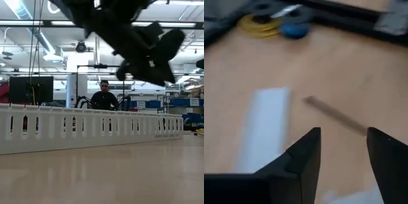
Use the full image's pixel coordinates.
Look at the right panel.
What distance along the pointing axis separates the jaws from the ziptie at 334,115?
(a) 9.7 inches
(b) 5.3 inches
(b)
